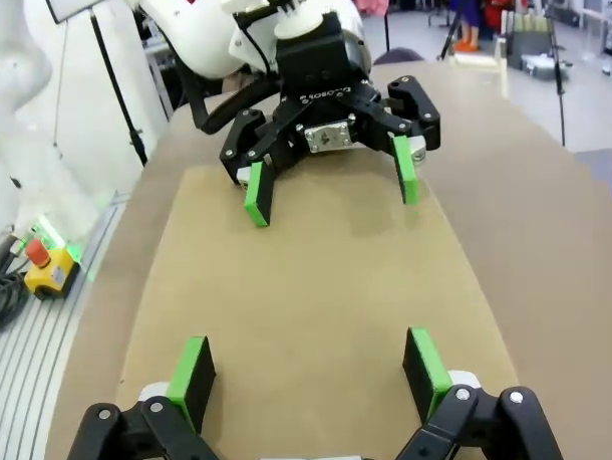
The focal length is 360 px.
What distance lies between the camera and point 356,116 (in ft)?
0.791

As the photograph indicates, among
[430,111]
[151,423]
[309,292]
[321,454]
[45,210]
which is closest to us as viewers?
[151,423]

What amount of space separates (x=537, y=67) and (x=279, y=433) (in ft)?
11.974

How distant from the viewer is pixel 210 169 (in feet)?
0.961

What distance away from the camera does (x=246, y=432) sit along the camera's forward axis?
13.0 centimetres

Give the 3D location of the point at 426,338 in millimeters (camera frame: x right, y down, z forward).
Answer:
(44, 39, 123)

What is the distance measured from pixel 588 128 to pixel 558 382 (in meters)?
2.639

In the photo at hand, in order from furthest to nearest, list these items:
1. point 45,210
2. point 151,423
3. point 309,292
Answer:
point 45,210 → point 309,292 → point 151,423

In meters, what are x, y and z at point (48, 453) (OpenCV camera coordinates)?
(-0.210, 0.181, 0.200)

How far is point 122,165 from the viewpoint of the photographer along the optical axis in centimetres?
147.8

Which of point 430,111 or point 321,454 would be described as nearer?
point 321,454

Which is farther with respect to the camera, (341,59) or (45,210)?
(45,210)

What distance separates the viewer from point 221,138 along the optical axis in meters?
0.545

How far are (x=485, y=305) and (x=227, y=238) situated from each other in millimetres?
153

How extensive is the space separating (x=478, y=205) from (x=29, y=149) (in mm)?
694

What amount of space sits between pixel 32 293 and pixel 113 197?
290mm

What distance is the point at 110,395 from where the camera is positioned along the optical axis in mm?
242

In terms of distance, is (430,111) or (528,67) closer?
(430,111)

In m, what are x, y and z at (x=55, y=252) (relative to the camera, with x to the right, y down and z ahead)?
(-0.443, 0.038, 0.535)

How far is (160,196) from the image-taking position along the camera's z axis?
450mm

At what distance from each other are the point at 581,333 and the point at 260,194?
26.0cm

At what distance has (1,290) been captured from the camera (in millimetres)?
516

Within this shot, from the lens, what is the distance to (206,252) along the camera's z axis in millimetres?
215
